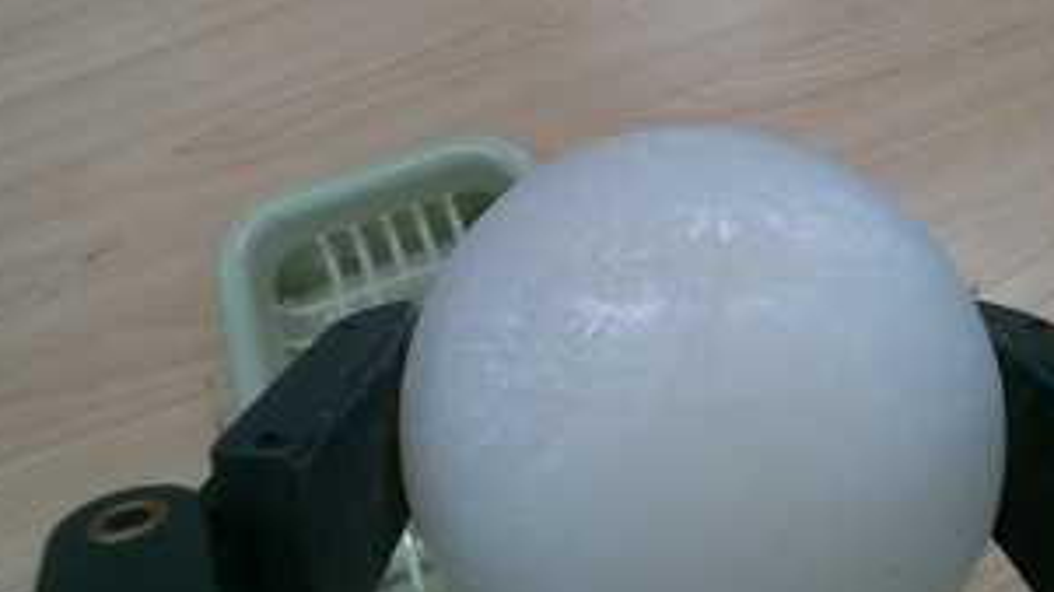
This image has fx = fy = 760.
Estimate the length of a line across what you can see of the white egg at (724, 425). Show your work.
Real size ≈ 6.0 cm
Edge pixels: (404, 425), (1003, 425)
Size in the image = 1003 - 404 = 599 px
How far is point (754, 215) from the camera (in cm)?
7.4
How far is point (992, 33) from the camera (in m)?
0.26
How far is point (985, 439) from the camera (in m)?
0.07
